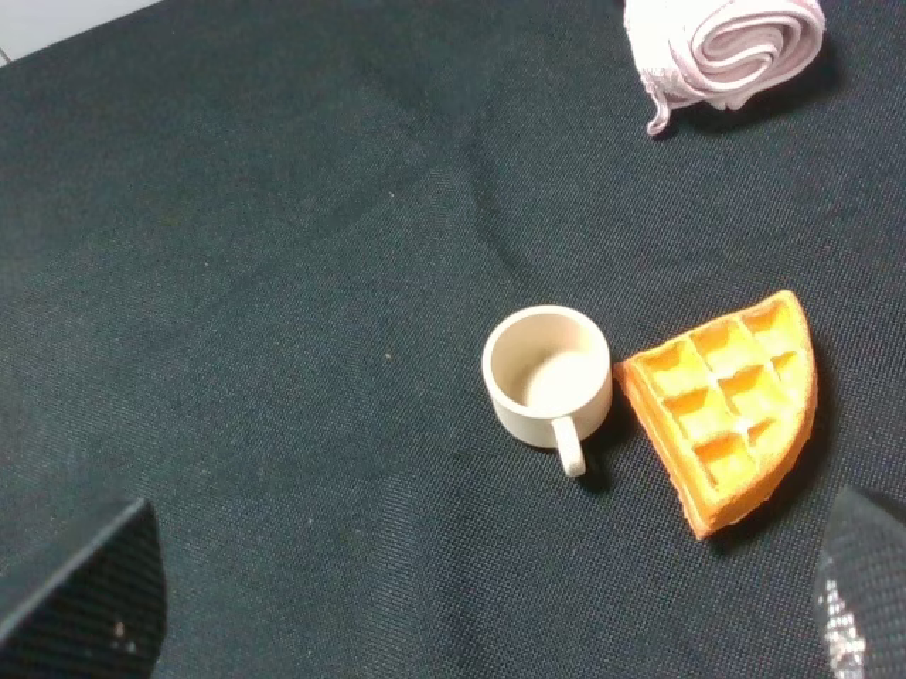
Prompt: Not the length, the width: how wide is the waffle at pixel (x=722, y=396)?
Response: Around 7.0 centimetres across.

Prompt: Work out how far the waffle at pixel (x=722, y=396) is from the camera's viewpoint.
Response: It's roughly 34.9 centimetres from the lens.

